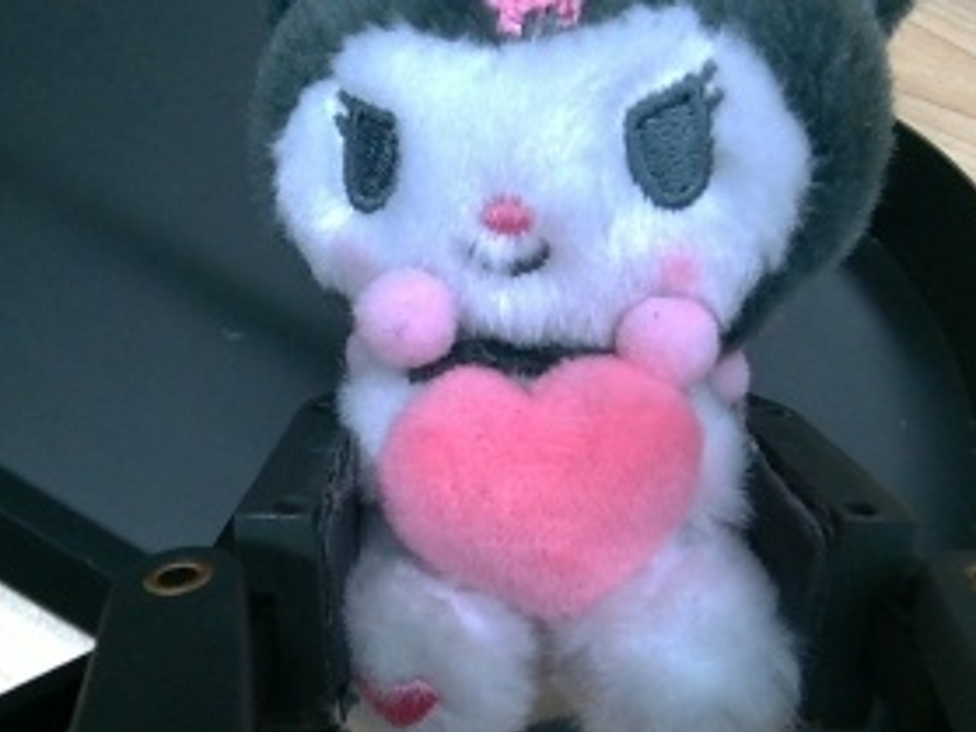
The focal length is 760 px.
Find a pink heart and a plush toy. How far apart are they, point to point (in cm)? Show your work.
Pink heart: pixel (536, 478), depth ≈ 6.2 cm
Plush toy: pixel (568, 169), depth ≈ 6.6 cm
Offset in the image plane ≈ 2.6 cm
Depth offset = 6.6 − 6.2 = 0.4 cm
Straight-line distance = √(offset in the image plane² + depth offset²) = √(2.6² + 0.4²) = 2.6 cm
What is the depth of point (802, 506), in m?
0.076
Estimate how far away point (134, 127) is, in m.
0.170
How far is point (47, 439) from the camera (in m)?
0.160
